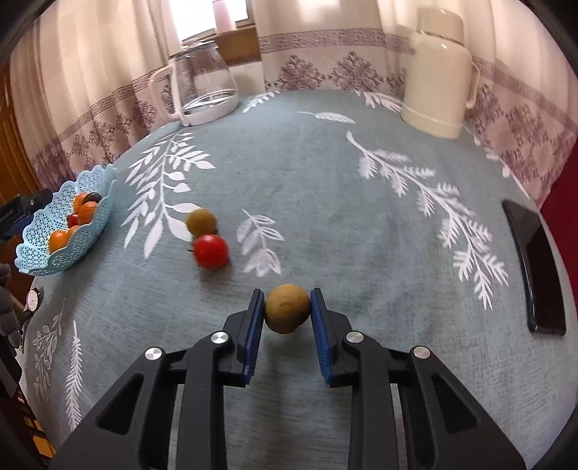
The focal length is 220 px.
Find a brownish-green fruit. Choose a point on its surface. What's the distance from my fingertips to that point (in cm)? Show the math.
Where the fingertips would meet: at (288, 299), depth: about 12.9 cm
Brownish-green fruit: at (286, 308), depth: about 10.7 cm
Ahead = object depth - fingertip depth = 10.7 - 12.9 = -2.2 cm
Right of the fingertips: about -0.1 cm
Down from the fingertips: about -0.2 cm
Distance = sqrt(ahead^2 + right^2 + down^2) = sqrt((-2.2)^2 + (-0.1)^2 + (-0.2)^2) = 2.2 cm
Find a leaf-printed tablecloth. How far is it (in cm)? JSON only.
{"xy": [325, 181], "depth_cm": 22.3}
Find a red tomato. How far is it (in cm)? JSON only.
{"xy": [210, 250], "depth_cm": 15.8}
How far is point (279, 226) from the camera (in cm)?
19.0
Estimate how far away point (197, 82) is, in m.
0.38
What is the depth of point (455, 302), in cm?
12.2
